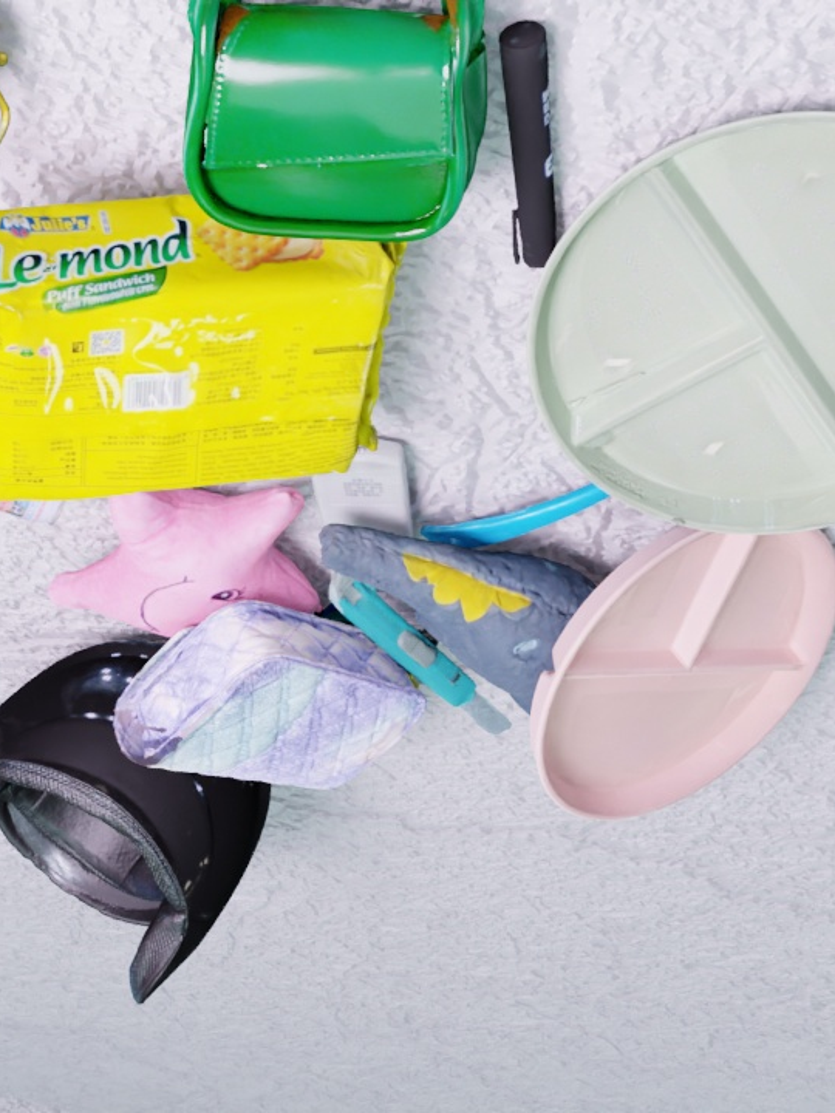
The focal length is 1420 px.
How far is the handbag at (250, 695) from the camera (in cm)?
96.3
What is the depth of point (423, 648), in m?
0.963
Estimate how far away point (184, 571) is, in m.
0.894
